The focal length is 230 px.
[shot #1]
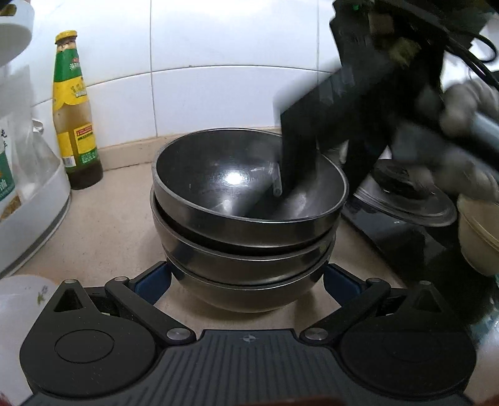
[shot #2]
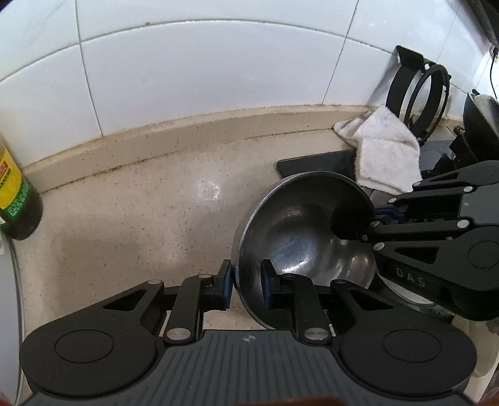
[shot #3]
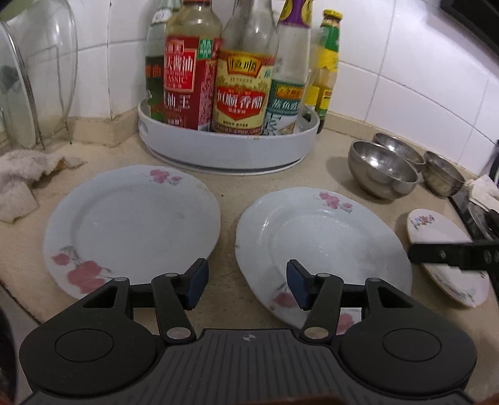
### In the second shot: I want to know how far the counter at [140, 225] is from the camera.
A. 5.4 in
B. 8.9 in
B

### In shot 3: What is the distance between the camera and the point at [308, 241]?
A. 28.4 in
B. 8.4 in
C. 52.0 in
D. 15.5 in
B

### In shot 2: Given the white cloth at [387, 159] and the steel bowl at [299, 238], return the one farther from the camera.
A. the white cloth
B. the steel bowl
A

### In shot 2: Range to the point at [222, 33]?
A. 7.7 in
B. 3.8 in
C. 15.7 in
A

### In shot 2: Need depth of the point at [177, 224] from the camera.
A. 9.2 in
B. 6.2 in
A

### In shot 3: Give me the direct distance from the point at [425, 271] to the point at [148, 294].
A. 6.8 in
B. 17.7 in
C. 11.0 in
C

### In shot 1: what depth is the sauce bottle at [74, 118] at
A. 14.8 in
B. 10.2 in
B

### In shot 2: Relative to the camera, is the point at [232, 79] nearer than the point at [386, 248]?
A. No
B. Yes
A

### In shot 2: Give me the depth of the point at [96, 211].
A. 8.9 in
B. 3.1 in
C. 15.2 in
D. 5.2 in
A

